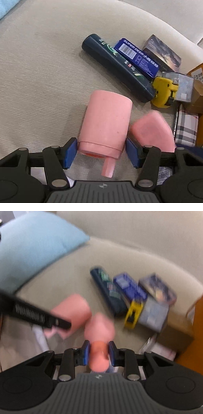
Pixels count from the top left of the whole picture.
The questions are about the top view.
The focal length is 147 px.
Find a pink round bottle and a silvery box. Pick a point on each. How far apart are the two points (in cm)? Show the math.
Pink round bottle: at (106, 120), depth ≈ 14.1 cm
Silvery box: at (182, 86), depth ≈ 21.8 cm
Difference in the image plane ≈ 13.7 cm
Depth difference = 21.8 − 14.1 = 7.7 cm
Distance = √(difference in the image plane² + depth difference²) = √(13.7² + 7.7²) = 15.7 cm
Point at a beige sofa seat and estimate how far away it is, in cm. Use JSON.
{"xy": [23, 84], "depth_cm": 17.3}
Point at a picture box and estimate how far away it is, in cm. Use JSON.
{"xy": [163, 53], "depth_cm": 26.2}
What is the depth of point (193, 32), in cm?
40.5
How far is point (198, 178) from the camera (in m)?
0.056
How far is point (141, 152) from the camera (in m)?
0.105
